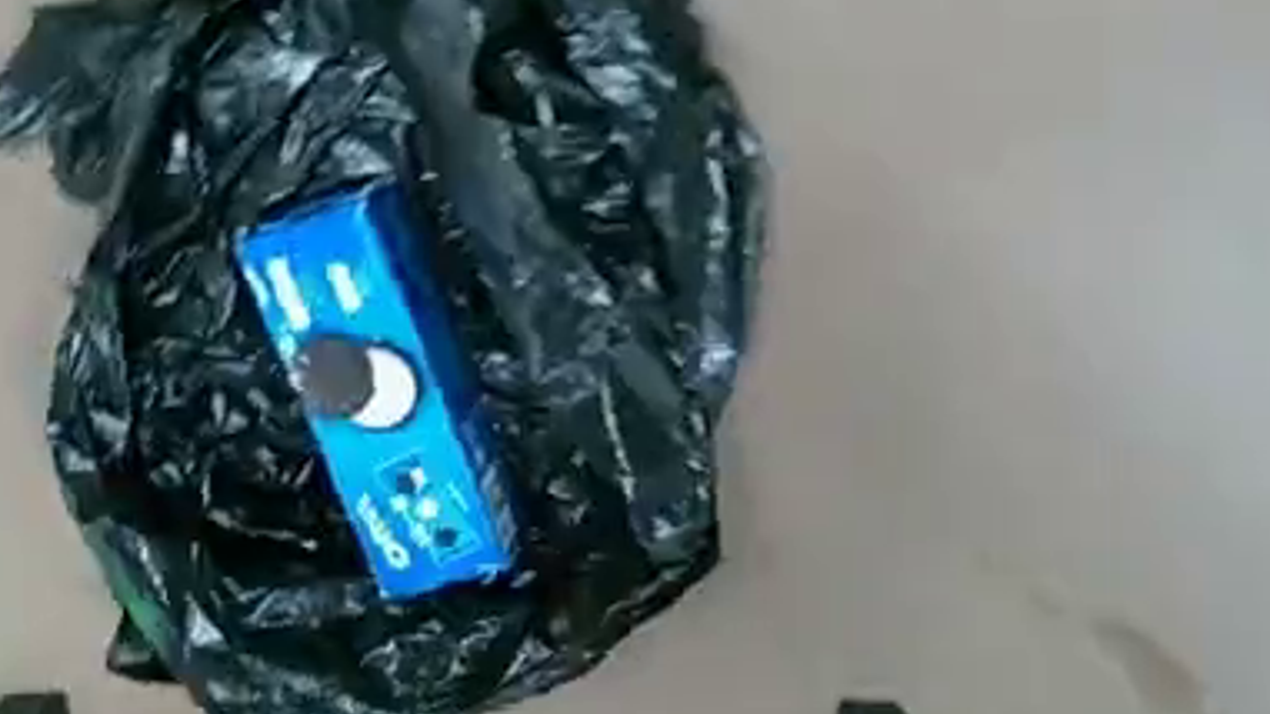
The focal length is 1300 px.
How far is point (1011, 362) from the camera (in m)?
0.567
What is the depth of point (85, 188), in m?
0.587
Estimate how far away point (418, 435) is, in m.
0.553
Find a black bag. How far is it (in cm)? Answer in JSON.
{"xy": [425, 38], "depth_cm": 48.7}
